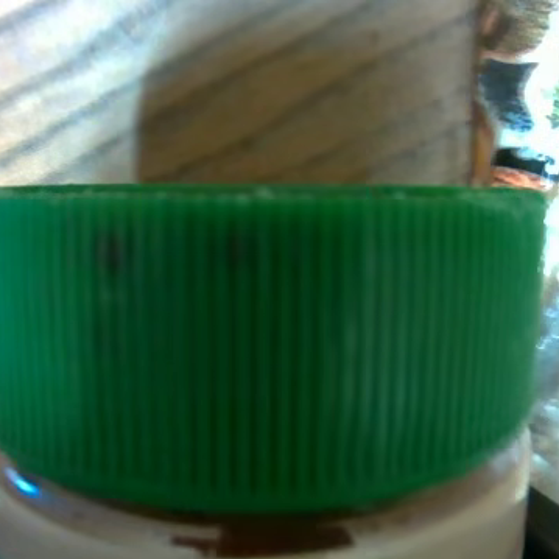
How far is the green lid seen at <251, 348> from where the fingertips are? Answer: Around 2.0 inches, I'd say.
